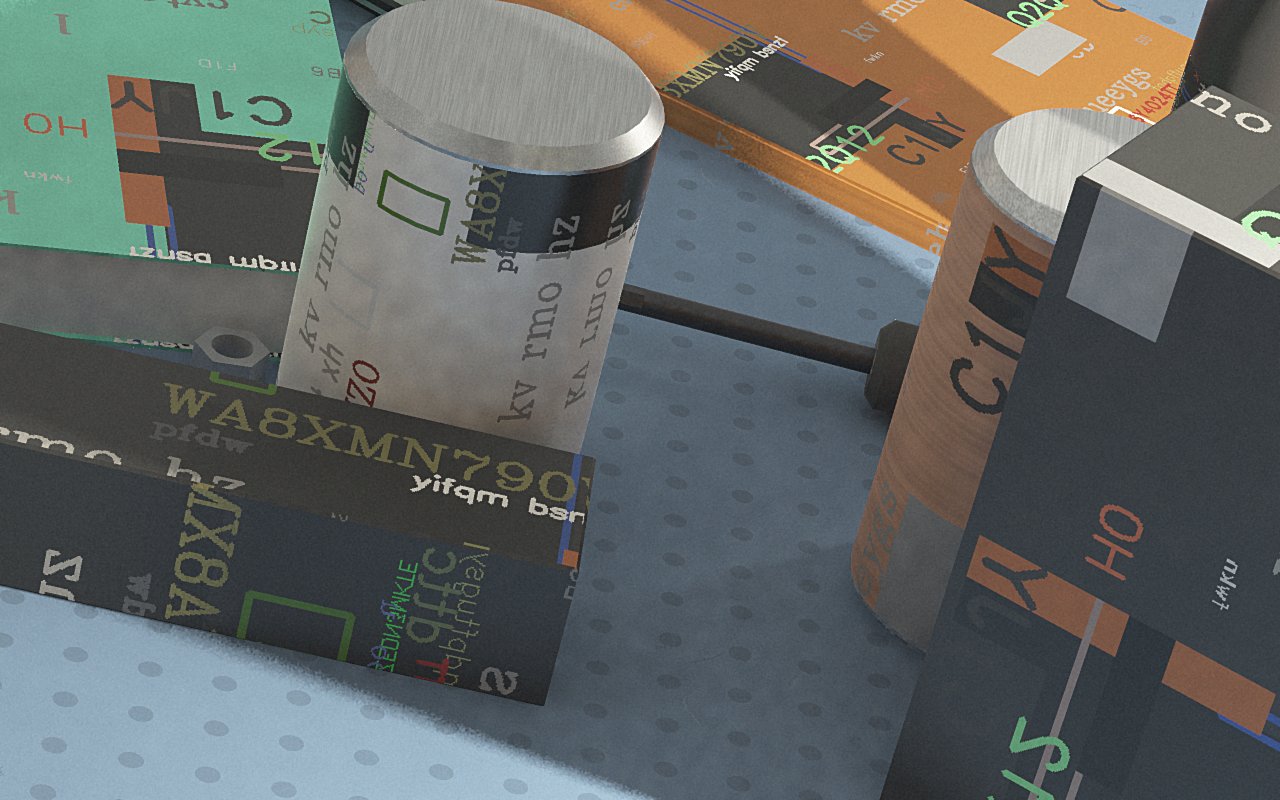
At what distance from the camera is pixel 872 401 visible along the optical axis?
109.4 centimetres

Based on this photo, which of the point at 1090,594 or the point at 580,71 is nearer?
the point at 1090,594

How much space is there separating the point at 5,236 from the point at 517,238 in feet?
0.472

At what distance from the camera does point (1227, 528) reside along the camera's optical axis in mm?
886

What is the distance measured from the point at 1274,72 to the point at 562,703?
10.25 inches

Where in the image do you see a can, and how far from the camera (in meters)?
(473, 220), 0.956 meters

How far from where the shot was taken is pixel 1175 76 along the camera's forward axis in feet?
4.203

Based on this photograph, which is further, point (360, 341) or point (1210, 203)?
point (360, 341)

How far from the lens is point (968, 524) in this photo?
0.921 metres

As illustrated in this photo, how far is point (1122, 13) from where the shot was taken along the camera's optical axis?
130.9 centimetres

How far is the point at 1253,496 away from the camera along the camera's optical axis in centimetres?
88.0

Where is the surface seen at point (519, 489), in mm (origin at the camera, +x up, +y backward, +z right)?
(-20, -967, -27)

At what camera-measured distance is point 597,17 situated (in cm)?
123.1

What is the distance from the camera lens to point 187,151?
1084 millimetres

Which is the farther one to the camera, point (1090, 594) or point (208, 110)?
point (208, 110)

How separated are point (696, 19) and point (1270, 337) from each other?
0.406m

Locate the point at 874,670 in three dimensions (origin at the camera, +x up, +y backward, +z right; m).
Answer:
(-0.063, -1.006, 0.055)

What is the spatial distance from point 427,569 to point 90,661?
0.076m
